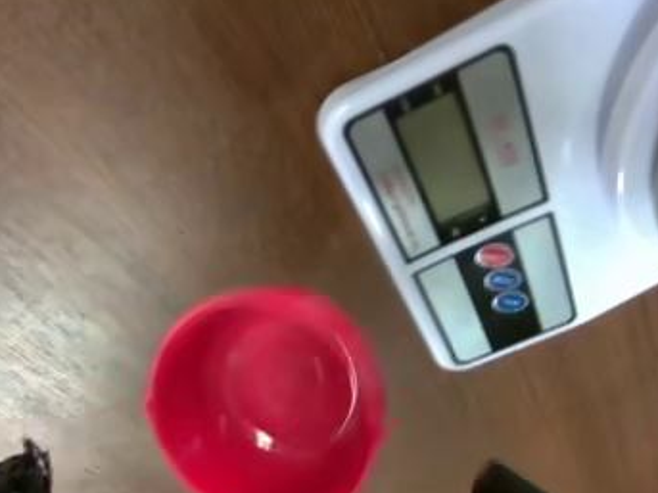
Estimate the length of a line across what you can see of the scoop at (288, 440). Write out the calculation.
Real size ≈ 5.2 cm
Edge pixels: (188, 486), (382, 399)
Apparent size = √((382 − 188)² + (486 − 399)²) = 213 px
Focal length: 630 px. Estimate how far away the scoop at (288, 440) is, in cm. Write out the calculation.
Depth = focal length × real size ÷ apparent size = 630 × 5.2 ÷ 213 = 15.4 cm
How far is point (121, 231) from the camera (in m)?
0.22
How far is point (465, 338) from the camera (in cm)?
27.2
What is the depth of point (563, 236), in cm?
24.0
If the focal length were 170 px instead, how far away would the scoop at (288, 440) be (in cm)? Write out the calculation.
Depth = focal length × real size ÷ apparent size = 170 × 5.2 ÷ 213 = 4.2 cm
